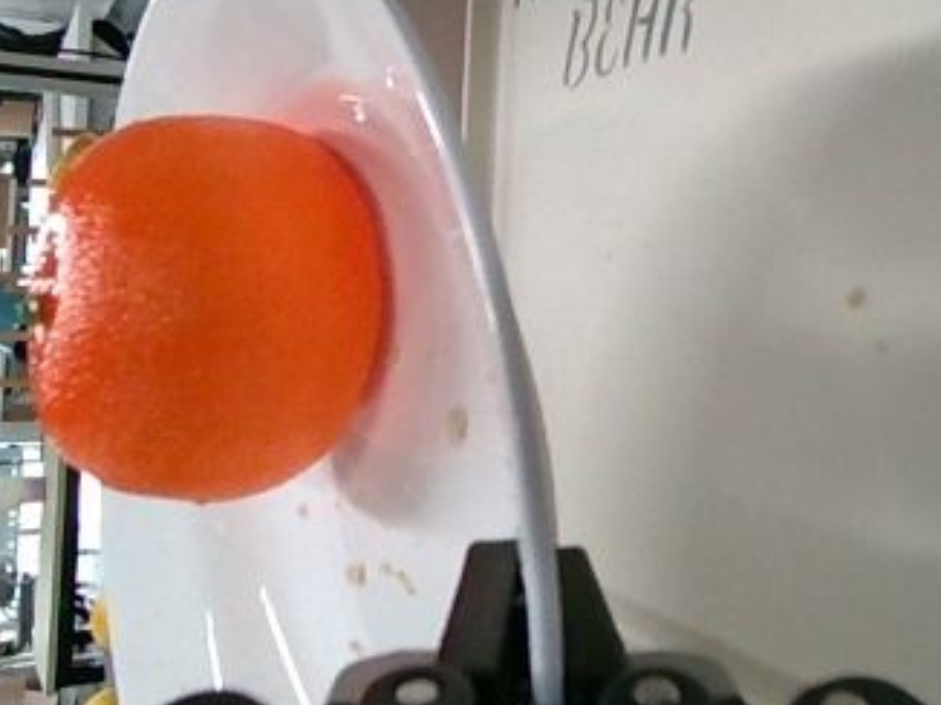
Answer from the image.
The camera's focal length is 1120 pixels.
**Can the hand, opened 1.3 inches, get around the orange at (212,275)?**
No.

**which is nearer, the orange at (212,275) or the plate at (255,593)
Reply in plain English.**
It looks like the orange is nearer.

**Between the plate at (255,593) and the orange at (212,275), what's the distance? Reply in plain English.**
Just about 4.2 inches.

